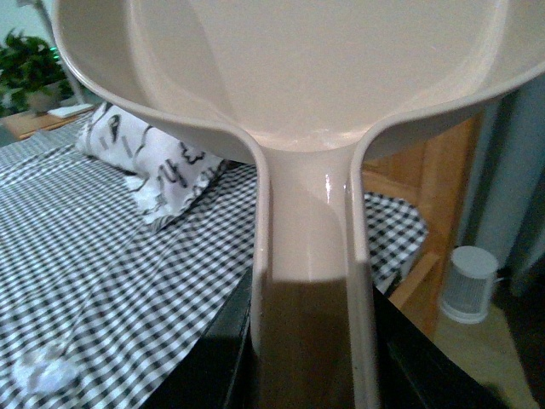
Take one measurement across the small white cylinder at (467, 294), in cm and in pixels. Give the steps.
True span ≈ 30.0 cm
Opposite edges: (460, 322), (479, 248)
Span in the image = √((479 − 460)² + (322 − 248)²) = 76 px
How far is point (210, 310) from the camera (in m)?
0.477
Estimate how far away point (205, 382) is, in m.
0.061
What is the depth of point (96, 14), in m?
0.161
